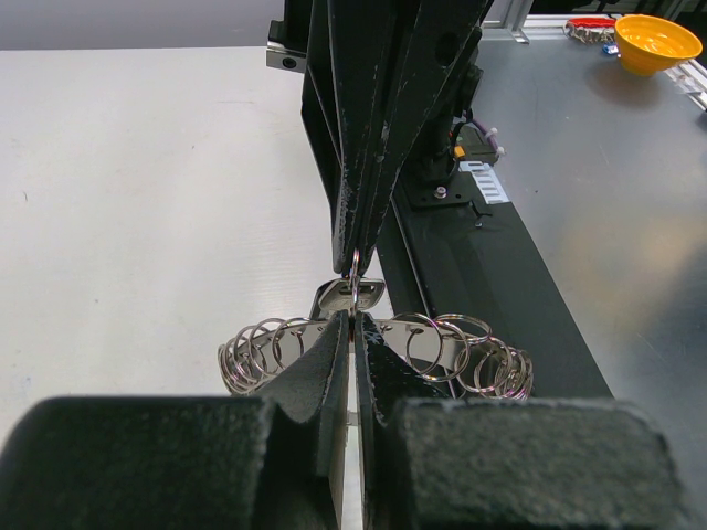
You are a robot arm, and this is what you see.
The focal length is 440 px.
the spot at x=214, y=392 ↔ the orange bowl @ x=657, y=39 distance: 84.5 cm.
Distance (the spot at x=308, y=56, the spot at x=390, y=285): 27.7 cm.
the spot at x=306, y=363/the orange bowl @ x=657, y=39 farther from lens: The orange bowl @ x=657, y=39.
the spot at x=616, y=94 depth: 64.2 cm.
closer one (the spot at x=641, y=188, the spot at x=214, y=392): The spot at x=214, y=392.
depth reading for the spot at x=308, y=56: 16.8 cm.
measured depth of the spot at x=390, y=285: 42.1 cm.
